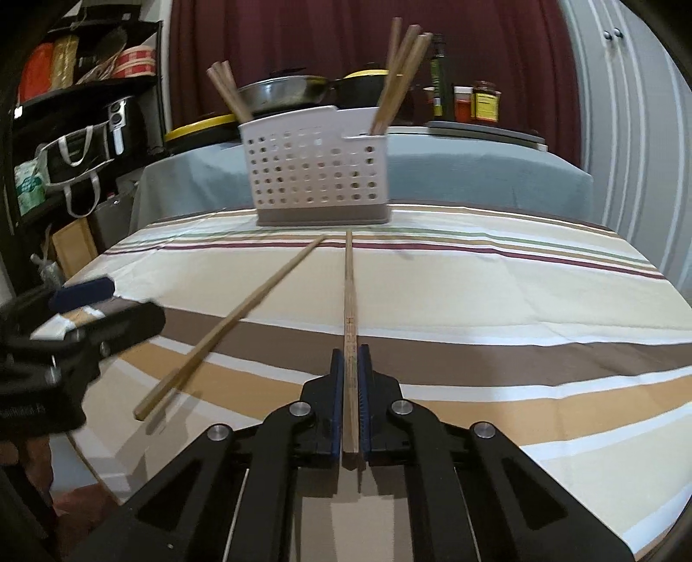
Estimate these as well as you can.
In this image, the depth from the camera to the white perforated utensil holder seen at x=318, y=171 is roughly 28.8 centimetres.
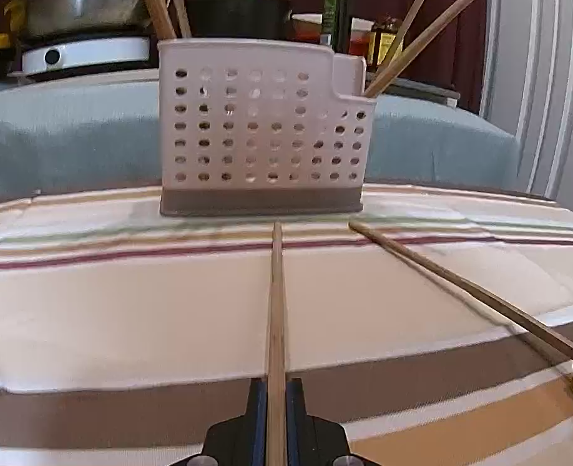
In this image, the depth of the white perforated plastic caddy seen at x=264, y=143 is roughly 30.9 centimetres.
